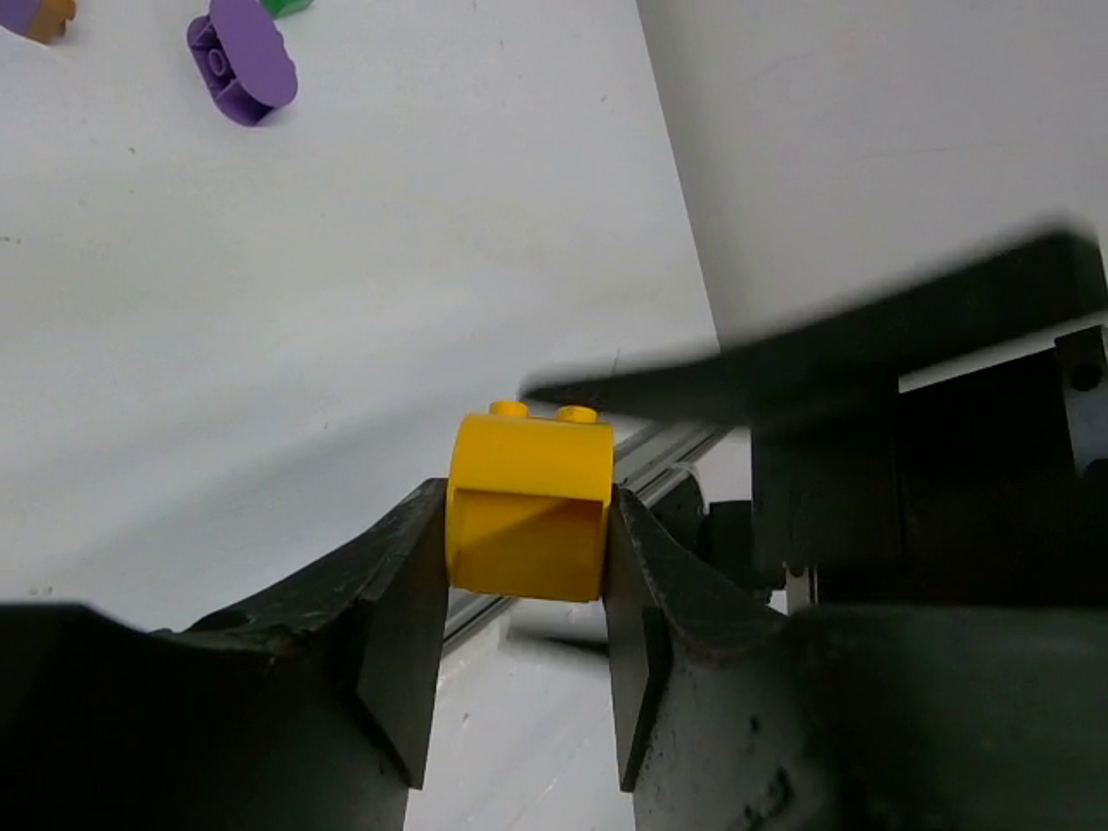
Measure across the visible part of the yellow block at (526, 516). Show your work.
True size ≈ 3.7 cm
Edges: (520, 598), (535, 417)
Apparent size = √((535 − 520)² + (598 − 417)²) = 182 px
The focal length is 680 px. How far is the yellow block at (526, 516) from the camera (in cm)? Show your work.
Depth = focal length × true size ÷ apparent size = 680 × 3.7 ÷ 182 = 13.8 cm
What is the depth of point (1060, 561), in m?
0.138
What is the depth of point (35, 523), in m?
0.302
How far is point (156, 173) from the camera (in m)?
0.357
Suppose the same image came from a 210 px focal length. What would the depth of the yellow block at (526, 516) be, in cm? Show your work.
Depth = focal length × true size ÷ apparent size = 210 × 3.7 ÷ 182 = 4.3 cm
